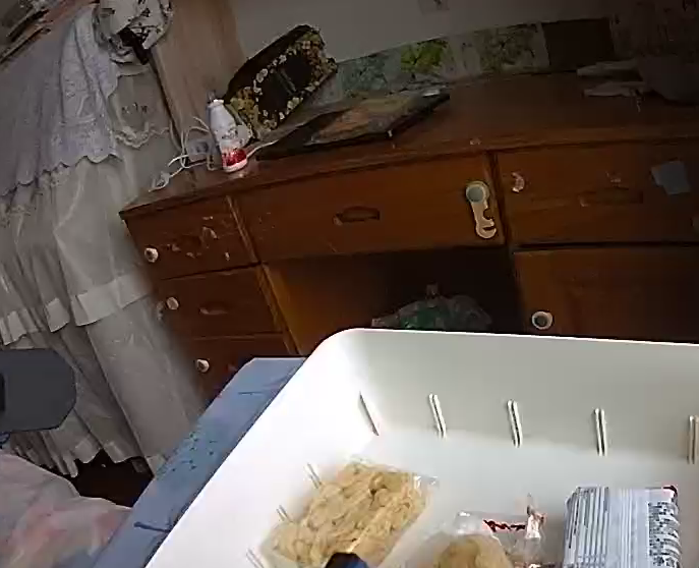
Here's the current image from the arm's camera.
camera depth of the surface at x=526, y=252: 91.7 centimeters
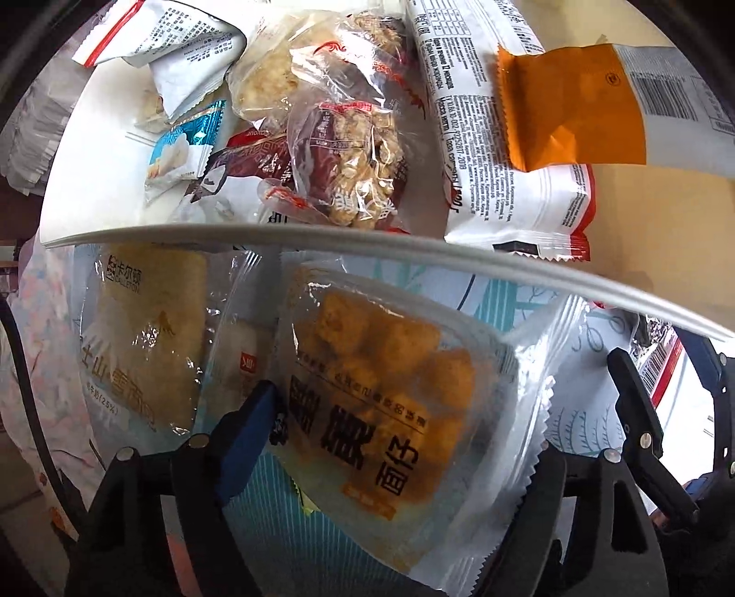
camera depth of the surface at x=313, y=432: 8.5 centimeters
